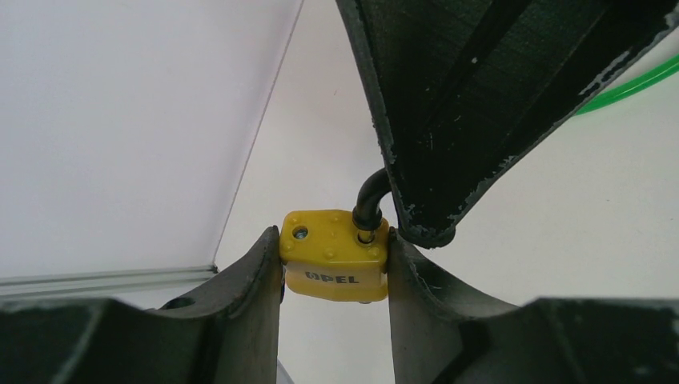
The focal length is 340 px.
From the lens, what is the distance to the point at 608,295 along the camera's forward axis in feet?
0.962

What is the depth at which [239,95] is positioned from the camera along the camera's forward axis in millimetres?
672

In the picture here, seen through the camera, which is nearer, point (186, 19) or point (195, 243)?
point (186, 19)

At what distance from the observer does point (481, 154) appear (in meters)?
0.090

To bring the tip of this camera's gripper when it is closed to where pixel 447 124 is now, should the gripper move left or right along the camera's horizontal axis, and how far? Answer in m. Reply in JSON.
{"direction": "right", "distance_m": 0.028}

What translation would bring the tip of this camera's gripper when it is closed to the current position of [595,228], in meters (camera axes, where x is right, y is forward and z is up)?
(0.228, 0.155, -0.014)

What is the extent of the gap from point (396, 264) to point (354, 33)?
73 millimetres

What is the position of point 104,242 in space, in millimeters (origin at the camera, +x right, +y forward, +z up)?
(-441, 635, -93)

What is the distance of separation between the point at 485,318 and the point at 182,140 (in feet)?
2.245

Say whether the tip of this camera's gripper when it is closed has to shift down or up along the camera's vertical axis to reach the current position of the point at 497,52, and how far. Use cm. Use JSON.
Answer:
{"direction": "up", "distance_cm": 4.9}

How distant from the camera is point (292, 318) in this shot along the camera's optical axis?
1.907 feet

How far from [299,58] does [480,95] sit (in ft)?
2.002

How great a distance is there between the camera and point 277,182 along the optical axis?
2.118 feet

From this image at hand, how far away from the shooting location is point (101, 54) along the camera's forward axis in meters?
0.512

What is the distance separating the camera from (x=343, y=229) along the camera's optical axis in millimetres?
140

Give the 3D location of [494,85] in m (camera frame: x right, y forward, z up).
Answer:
(0.036, 0.080, 0.025)

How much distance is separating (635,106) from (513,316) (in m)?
0.352

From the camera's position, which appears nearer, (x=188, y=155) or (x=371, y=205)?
(x=371, y=205)

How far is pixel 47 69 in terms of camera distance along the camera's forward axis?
48.2 cm

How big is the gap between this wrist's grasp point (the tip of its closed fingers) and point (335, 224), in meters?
0.009

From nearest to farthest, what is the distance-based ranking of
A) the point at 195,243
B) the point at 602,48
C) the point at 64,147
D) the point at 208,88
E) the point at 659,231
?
the point at 602,48
the point at 659,231
the point at 64,147
the point at 208,88
the point at 195,243

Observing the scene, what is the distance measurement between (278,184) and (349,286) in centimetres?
52.1

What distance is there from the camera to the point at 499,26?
0.240ft

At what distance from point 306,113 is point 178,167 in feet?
0.896

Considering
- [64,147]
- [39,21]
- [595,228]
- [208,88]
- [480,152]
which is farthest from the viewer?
[208,88]

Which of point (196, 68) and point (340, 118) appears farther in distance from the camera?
point (196, 68)

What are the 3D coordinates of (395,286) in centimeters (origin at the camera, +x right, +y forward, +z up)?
(1.9, 11.8, -3.2)
